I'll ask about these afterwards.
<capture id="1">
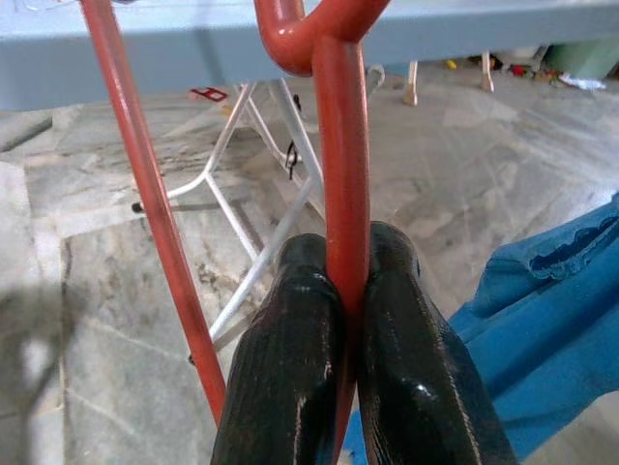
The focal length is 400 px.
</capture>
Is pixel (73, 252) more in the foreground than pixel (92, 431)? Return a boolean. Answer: false
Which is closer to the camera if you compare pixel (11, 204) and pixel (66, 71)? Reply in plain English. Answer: Going with pixel (66, 71).
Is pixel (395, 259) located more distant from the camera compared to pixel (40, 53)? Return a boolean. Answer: false
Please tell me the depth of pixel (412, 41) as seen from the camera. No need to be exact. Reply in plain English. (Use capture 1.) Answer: I'd estimate 13 inches.
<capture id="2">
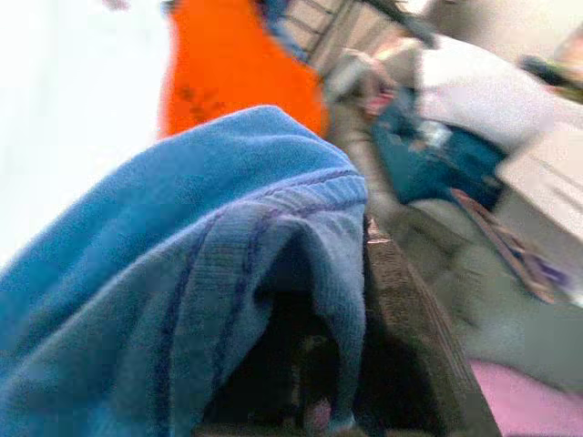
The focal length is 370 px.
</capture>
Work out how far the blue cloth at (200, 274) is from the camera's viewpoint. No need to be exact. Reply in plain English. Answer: 2 inches.
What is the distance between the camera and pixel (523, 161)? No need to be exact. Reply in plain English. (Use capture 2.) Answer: About 35 inches from the camera.
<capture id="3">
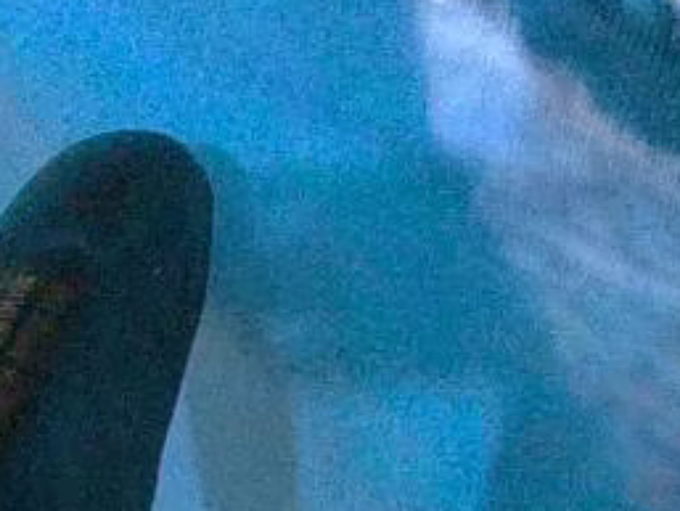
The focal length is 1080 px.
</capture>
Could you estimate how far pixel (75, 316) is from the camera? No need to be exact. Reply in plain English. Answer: Depth: 3 inches.
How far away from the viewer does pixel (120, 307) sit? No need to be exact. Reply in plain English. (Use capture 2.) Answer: Its depth is about 2 inches.
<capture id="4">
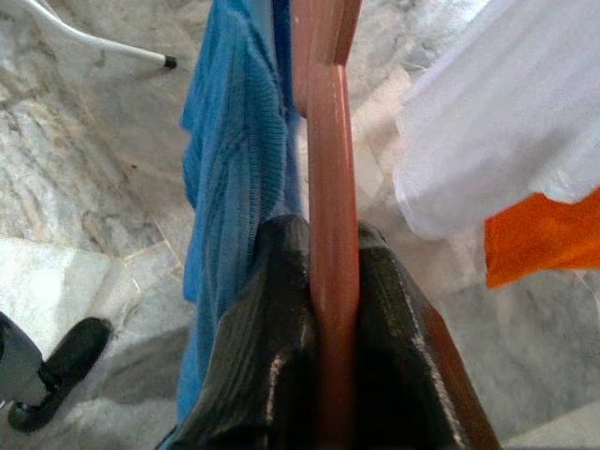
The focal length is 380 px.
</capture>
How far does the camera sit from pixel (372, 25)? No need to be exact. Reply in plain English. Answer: Its depth is about 45 inches.
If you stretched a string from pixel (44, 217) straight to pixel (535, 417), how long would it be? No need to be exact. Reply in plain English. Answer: About 43 inches, straight-line.
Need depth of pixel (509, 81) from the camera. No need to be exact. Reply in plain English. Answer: The camera is 25 inches from pixel (509, 81).
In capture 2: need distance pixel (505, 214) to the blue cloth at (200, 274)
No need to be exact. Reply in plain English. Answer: It's about 41 inches.
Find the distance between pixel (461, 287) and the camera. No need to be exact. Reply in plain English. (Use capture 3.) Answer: Roughly 4 inches.
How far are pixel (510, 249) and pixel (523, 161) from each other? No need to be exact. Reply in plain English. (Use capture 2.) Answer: Around 9 inches, point to point.
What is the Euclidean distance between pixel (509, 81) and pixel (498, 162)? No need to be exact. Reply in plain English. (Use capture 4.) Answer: roughly 5 inches
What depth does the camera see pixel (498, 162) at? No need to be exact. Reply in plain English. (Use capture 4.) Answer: Estimated at 26 inches.
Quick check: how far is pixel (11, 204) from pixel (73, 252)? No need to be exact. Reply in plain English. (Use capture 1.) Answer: roughly 11 inches
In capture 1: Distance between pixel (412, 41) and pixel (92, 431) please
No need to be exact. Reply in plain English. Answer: ~34 inches
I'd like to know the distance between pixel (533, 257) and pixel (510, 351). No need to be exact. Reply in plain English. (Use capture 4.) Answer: About 10 inches, straight-line.
